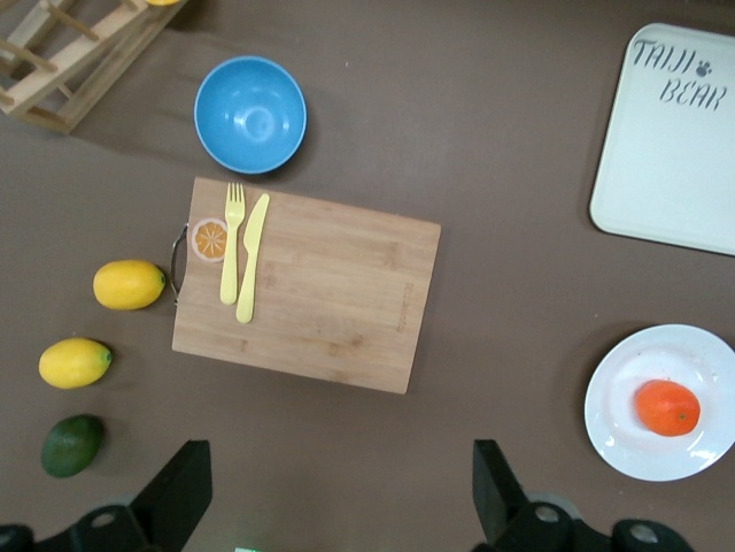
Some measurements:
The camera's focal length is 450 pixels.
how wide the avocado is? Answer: 67 millimetres
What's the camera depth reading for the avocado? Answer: 586 millimetres
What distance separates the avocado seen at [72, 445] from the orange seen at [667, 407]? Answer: 785 millimetres
